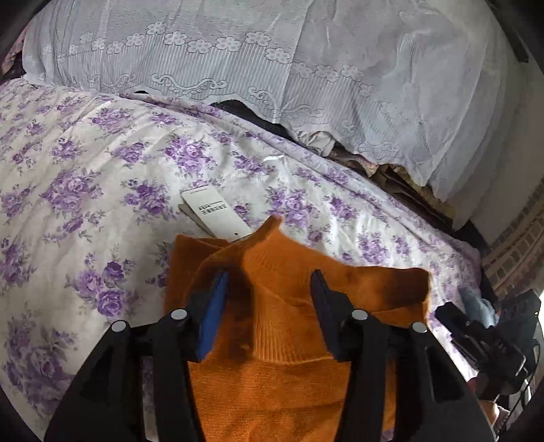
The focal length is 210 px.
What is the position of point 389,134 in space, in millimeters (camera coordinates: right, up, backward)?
(287, 211, -421)

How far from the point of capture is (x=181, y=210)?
0.675 ft

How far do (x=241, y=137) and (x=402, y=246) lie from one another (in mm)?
356

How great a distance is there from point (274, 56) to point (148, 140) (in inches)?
12.49

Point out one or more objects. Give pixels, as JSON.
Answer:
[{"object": "orange knit sweater", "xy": [289, 340]}, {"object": "purple-flowered bedsheet", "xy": [84, 186]}, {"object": "brick wall", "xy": [517, 245]}]

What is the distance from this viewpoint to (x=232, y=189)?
26.5cm

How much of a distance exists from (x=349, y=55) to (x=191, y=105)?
0.351 meters

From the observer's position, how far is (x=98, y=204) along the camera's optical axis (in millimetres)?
141

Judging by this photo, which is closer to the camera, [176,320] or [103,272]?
[176,320]

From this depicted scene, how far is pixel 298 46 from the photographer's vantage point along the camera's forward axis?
0.328 m

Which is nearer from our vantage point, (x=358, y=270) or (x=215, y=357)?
(x=215, y=357)

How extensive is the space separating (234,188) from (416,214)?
547mm

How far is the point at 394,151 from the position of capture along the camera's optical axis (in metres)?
0.448

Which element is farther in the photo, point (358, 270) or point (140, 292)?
point (358, 270)

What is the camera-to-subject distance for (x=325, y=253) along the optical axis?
0.257 m

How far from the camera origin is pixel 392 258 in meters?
0.323

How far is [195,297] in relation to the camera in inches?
3.46

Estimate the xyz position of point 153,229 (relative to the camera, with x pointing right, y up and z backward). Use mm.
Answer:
(-107, -7, -167)
